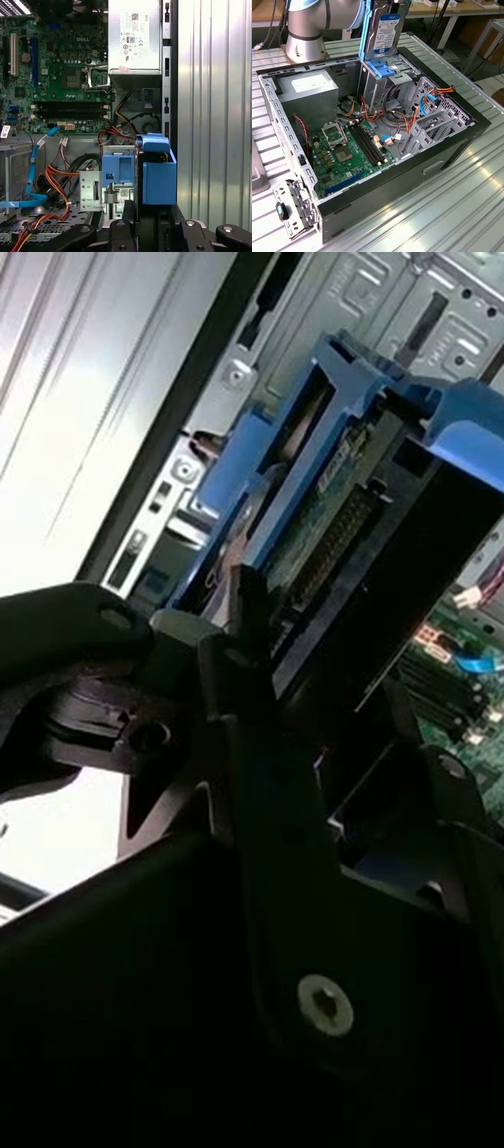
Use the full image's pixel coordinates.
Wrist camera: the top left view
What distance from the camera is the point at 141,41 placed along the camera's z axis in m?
0.306

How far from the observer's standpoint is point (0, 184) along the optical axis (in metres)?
0.470

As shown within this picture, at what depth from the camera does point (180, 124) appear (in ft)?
1.519

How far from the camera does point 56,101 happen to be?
17.64 inches

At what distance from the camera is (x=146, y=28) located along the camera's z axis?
1.003 ft

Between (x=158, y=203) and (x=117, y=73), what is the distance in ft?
0.732

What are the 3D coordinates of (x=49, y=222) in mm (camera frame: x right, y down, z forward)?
(-127, 161, 350)

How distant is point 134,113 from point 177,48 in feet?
0.635

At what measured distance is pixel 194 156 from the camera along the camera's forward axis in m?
0.462

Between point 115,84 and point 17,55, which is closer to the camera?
point 115,84

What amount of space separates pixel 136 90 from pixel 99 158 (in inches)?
6.43

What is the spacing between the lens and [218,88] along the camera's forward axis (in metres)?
0.458

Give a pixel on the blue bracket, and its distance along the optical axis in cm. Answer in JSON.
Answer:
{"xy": [118, 168], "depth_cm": 29.6}

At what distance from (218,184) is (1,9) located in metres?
0.582

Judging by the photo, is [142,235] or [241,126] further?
[241,126]

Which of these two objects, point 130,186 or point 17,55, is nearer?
point 130,186

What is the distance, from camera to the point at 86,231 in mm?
102

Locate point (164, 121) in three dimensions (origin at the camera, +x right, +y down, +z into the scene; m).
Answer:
(0.055, -0.006, 0.296)

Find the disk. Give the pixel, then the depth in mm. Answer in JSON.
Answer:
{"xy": [158, 179], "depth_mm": 126}
